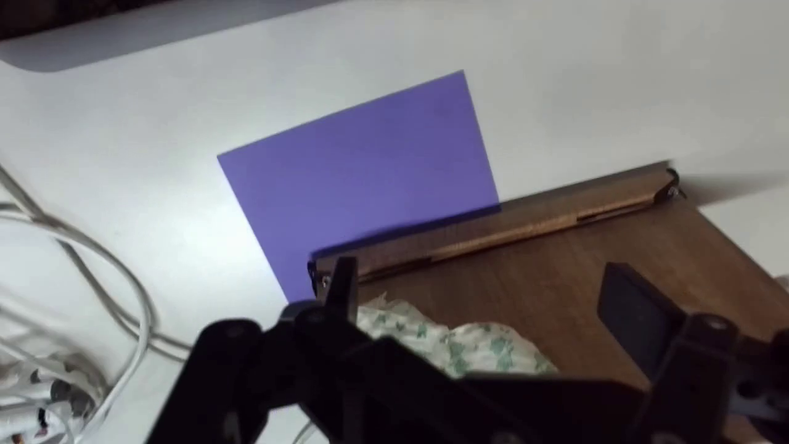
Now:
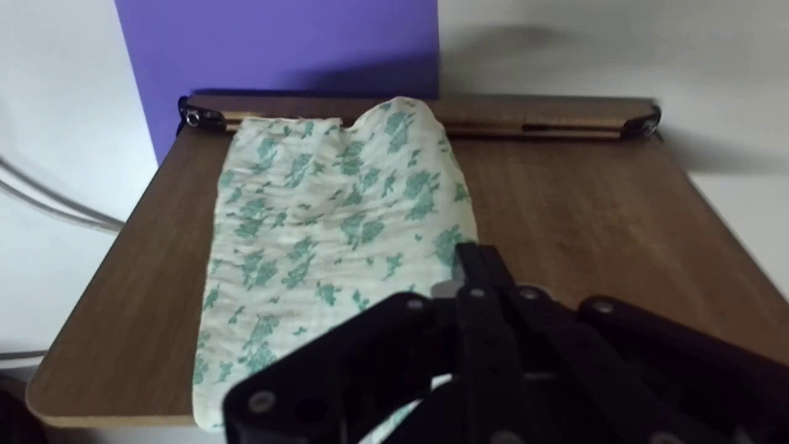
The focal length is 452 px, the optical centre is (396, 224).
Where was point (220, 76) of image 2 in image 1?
[330, 238]
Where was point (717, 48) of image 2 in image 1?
[706, 110]
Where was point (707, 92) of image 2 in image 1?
[708, 143]
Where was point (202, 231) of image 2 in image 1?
hidden
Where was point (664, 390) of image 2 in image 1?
on the gripper
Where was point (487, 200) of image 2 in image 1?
[574, 293]
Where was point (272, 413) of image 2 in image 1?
on the gripper
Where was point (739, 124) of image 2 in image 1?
[740, 158]
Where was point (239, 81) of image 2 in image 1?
[345, 237]
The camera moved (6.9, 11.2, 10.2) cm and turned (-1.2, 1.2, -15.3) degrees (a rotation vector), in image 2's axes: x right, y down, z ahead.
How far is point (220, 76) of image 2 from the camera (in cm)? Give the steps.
Match in image 1: (330, 238)
Lens distortion: small
With the camera's turn undone = (330, 238) rotated by (1.2, -1.2, 15.3) degrees = (320, 209)
Disparity in y = 209 - 76 = 133 px
Pixels from centre = 209 - 224 = -15 px
Depth = (focal length × move down - pixels from centre × move ahead) / disparity = (452 × 11.2 - (-15) × 10.2) / 133 = (5062.4 - (-153)) / 133 = 5215.4 / 133 = 39.2 cm
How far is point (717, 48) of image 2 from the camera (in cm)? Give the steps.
Match in image 1: (706, 110)
Lens distortion: small
With the camera's turn undone = (706, 110) rotated by (1.2, -1.2, 15.3) degrees = (713, 186)
Disparity in y = 186 - 48 = 138 px
Pixels from centre = 186 - 224 = -38 px
Depth = (focal length × move down - pixels from centre × move ahead) / disparity = (452 × 11.2 - (-38) × 10.2) / 138 = (5062.4 - (-387.6)) / 138 = 5450 / 138 = 39.5 cm
